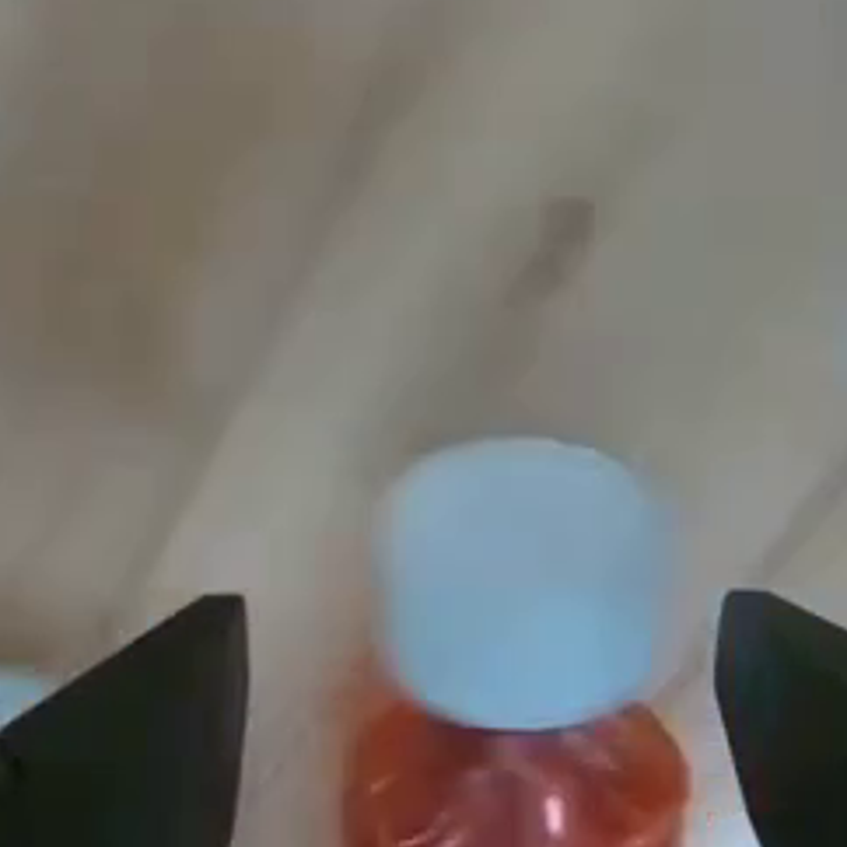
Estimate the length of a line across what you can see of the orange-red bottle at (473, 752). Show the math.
Physical size ≈ 4.1 cm
Edge pixels: (351, 752), (677, 752)
Apparent size = 677 - 351 = 326 px
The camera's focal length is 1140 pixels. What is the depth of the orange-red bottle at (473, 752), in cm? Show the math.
Distance from the camera = focal length × physical size / apparent size = 1140 × 4.1 / 326 = 14.3 cm
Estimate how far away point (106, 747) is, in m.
0.072
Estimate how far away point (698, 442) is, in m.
0.143
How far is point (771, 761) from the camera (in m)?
0.093
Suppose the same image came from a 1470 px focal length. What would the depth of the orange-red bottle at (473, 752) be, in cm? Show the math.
Distance from the camera = focal length × physical size / apparent size = 1470 × 4.1 / 326 = 18.5 cm
